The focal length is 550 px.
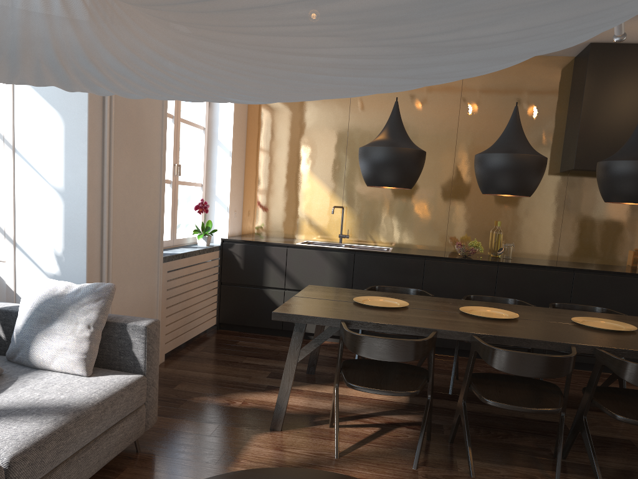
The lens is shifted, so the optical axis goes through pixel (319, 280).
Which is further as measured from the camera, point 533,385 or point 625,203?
point 625,203

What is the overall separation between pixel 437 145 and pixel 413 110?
415 mm

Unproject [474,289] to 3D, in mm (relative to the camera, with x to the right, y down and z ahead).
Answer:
(1371, 77, 4861)

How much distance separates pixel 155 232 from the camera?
3.90 meters

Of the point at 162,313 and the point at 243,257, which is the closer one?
the point at 162,313

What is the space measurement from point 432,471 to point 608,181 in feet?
6.20

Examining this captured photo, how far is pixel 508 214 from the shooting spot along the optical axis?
5400 mm

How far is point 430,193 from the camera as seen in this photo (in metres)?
5.50

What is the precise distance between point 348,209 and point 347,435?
118 inches

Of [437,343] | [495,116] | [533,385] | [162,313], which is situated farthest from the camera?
[495,116]

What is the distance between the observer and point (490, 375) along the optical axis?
3.06 m

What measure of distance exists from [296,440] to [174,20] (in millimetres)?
2747

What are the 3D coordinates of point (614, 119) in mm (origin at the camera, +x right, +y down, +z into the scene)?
(2517, -1377, 4702)

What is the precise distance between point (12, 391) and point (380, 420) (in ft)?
6.61

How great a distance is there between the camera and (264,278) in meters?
5.17

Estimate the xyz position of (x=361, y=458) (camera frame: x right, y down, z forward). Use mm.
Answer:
(221, 919, 2851)

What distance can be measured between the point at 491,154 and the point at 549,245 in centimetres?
260

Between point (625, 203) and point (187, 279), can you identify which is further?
point (187, 279)

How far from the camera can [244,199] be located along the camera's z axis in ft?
19.1

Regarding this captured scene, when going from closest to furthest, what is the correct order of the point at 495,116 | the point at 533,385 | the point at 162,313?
the point at 533,385 < the point at 162,313 < the point at 495,116

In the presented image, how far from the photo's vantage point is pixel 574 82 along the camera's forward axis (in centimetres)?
506

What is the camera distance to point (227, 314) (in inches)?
208

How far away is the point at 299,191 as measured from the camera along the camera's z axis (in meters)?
5.72
